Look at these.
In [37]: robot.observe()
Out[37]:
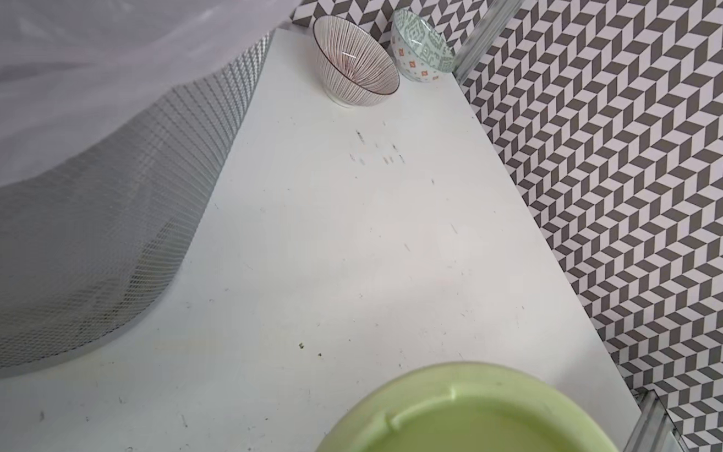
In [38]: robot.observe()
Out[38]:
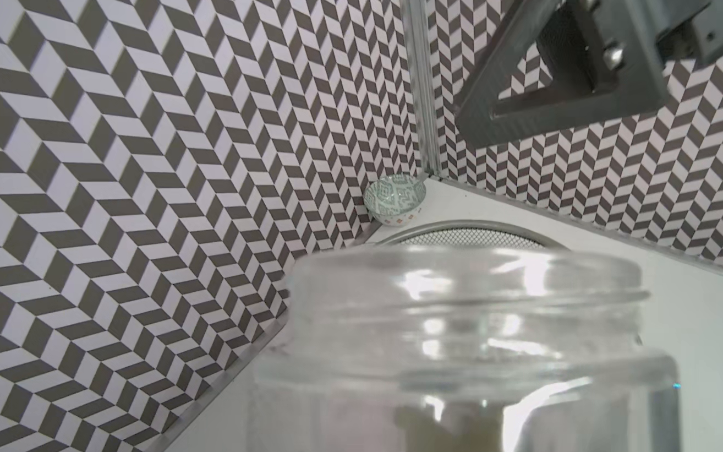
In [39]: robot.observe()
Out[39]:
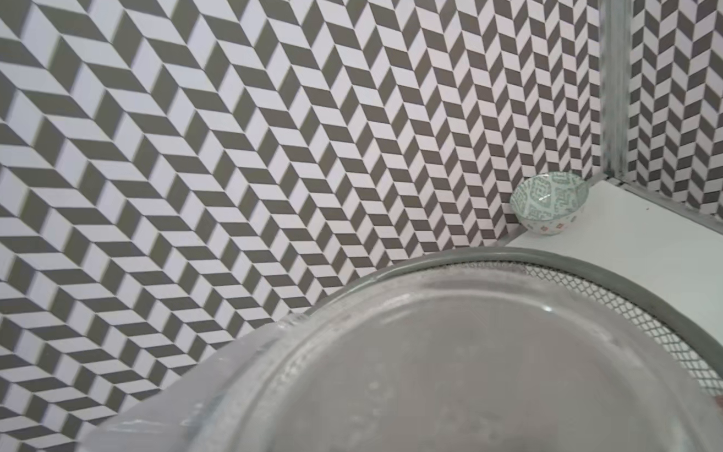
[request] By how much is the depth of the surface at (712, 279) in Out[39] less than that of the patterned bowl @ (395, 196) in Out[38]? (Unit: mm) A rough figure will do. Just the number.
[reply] 299
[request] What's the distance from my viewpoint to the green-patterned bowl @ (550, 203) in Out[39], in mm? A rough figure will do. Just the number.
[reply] 483
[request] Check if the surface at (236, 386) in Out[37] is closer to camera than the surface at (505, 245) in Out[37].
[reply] yes
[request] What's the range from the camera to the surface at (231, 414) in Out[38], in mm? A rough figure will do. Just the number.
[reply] 510
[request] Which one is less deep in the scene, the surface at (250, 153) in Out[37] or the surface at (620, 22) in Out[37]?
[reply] surface at (250, 153) in Out[37]
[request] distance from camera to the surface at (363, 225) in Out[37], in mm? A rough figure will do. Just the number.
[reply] 450
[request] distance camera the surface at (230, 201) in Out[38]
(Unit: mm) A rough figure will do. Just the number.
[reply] 488
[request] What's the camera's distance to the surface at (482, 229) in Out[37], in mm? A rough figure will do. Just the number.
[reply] 571
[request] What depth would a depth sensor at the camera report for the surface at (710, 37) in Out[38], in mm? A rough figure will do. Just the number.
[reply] 117
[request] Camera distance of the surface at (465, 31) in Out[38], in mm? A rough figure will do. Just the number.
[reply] 603
